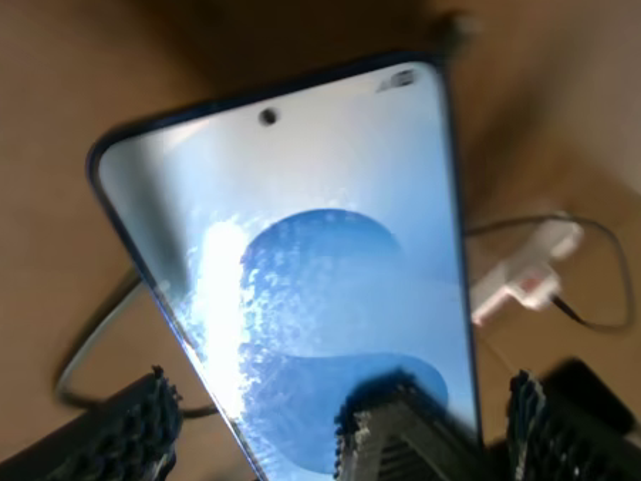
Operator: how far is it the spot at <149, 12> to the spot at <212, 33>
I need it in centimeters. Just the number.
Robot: 1.8
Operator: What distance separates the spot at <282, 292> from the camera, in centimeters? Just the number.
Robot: 11.0
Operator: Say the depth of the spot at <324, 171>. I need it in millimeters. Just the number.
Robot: 95
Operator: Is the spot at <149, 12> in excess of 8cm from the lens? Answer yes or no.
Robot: Yes
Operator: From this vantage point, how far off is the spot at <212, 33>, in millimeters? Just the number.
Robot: 128
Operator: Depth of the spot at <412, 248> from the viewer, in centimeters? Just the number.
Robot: 10.9
